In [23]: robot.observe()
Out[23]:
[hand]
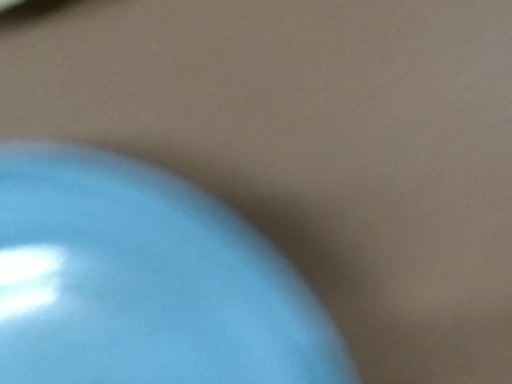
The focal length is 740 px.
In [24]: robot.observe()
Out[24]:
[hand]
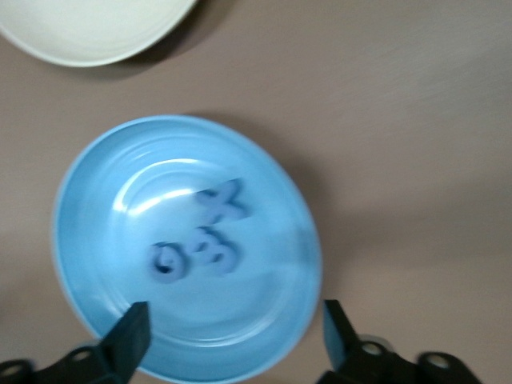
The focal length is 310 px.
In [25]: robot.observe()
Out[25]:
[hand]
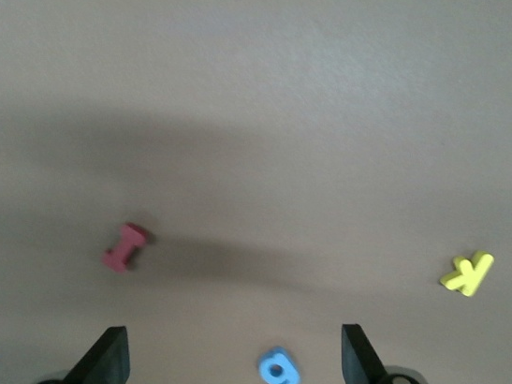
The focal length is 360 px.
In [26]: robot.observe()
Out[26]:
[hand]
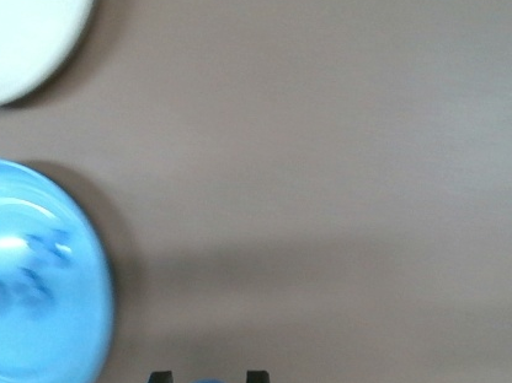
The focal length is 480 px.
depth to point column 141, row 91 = 12.8 in
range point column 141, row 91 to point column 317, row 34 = 4.8 in
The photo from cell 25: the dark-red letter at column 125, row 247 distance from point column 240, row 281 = 3.1 in
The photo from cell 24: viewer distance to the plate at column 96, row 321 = 9.1 in
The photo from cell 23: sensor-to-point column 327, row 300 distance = 8.7 in
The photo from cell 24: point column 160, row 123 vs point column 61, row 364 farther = point column 160, row 123
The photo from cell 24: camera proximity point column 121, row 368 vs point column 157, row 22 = point column 121, row 368
